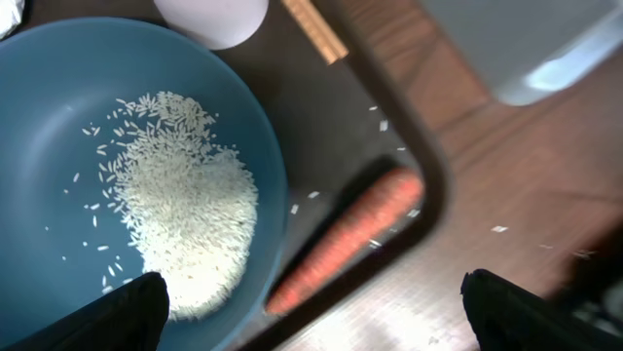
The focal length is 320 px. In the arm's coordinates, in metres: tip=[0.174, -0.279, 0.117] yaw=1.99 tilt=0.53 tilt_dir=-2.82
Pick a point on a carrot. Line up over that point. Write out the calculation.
Carrot: at (347, 239)
Spot straight below the gripper: (301, 237)
Error right in the image ≈ 0.028 m
Error up in the image ≈ 0.002 m
Image right, in the arm's axes = (cos(yaw), sin(yaw)) = (cos(1.99), sin(1.99)) = (-0.407, 0.913)
Image up, in the arm's axes = (-sin(yaw), cos(yaw)) = (-0.913, -0.407)
Move = error right × image right + error up × image up = 0.028 × (-0.407, 0.913) + 0.002 × (-0.913, -0.407) = (-0.013, 0.025) m
New position = tip + move = (0.174, -0.279) + (-0.013, 0.025) = (0.161, -0.254) m
Distance to move = √((-0.013)² + 0.025²) = 0.028 m
Lined up to begin with (within 0.02 m)? 0.028 ≥ 0.02, so no
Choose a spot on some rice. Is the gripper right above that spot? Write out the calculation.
Rice: at (185, 204)
Spot straight below the gripper: (301, 237)
Error right in the image ≈ -0.077 m
Error up in the image ≈ 0.022 m
Image right, in the arm's axes = (cos(yaw), sin(yaw)) = (cos(1.99), sin(1.99)) = (-0.407, 0.913)
Image up, in the arm's axes = (-sin(yaw), cos(yaw)) = (-0.913, -0.407)
Move = error right × image right + error up × image up = -0.077 × (-0.407, 0.913) + 0.022 × (-0.913, -0.407) = (0.011, -0.079) m
New position = tip + move = (0.174, -0.279) + (0.011, -0.079) = (0.185, -0.358) m
Distance to move = √(0.011² + (-0.079)²) = 0.080 m
Lined up (within 0.02 m)? 0.080 ≥ 0.02, so no
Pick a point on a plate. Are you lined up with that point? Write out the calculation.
Plate: at (58, 116)
Spot straight below the gripper: (301, 237)
Error right in the image ≈ -0.158 m
Error up in the image ≈ 0.078 m
Image right, in the arm's axes = (cos(yaw), sin(yaw)) = (cos(1.99), sin(1.99)) = (-0.407, 0.913)
Image up, in the arm's axes = (-sin(yaw), cos(yaw)) = (-0.913, -0.407)
Move = error right × image right + error up × image up = -0.158 × (-0.407, 0.913) + 0.078 × (-0.913, -0.407) = (-0.007, -0.176) m
New position = tip + move = (0.174, -0.279) + (-0.007, -0.176) = (0.167, -0.455) m
Distance to move = √((-0.007)² + (-0.176)²) = 0.176 m
Lined up (within 0.02 m)? 0.176 ≥ 0.02, so no
